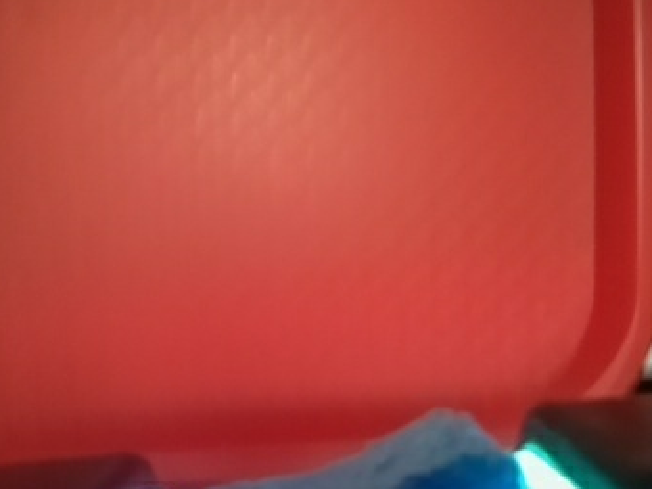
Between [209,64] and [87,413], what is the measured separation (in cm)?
11.9

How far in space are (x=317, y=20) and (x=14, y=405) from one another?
6.24 inches

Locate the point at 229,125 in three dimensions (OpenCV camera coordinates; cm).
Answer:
(-3.1, -3.8, 20.6)

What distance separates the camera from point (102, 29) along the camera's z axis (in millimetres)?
200

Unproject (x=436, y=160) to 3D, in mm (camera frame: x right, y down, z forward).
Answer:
(37, -28, 214)

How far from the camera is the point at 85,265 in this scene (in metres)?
0.20

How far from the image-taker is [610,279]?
21.9 cm

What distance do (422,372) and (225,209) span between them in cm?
8.6

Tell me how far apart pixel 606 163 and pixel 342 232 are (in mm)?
96

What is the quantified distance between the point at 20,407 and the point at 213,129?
0.11m

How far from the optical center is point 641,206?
21.2 centimetres

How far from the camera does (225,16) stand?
8.04 inches

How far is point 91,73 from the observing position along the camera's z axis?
20.0cm

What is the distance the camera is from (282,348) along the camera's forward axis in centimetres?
21.0

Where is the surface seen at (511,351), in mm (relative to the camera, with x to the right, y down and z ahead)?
(65, 37, 219)

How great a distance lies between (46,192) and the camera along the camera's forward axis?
7.87 inches

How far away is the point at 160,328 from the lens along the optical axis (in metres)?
0.20

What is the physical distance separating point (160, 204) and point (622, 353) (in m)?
0.17
